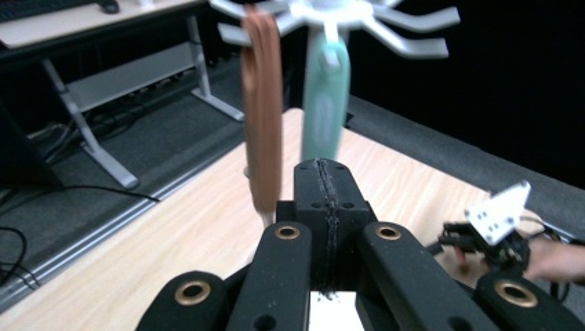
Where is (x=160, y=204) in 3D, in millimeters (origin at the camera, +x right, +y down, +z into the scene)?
(-252, 75, 570)

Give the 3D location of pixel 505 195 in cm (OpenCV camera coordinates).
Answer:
(27.0, 3.7, 37.7)

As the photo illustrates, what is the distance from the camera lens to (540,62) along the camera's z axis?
1134mm

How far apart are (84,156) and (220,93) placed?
0.925 meters

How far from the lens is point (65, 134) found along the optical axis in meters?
1.716

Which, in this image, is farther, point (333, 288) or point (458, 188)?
point (458, 188)

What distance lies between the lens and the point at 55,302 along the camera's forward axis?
0.439m

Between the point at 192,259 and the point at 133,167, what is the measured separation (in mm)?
1309

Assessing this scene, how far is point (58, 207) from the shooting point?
4.562ft

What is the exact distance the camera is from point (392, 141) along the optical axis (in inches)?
66.27

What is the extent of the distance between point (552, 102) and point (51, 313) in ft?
5.351

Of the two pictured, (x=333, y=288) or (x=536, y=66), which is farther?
(x=536, y=66)

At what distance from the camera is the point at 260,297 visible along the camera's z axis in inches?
2.07

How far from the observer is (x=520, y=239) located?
0.375 metres

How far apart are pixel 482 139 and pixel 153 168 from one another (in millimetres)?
1661

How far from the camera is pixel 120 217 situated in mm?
1358

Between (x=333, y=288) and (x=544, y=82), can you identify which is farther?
(x=544, y=82)
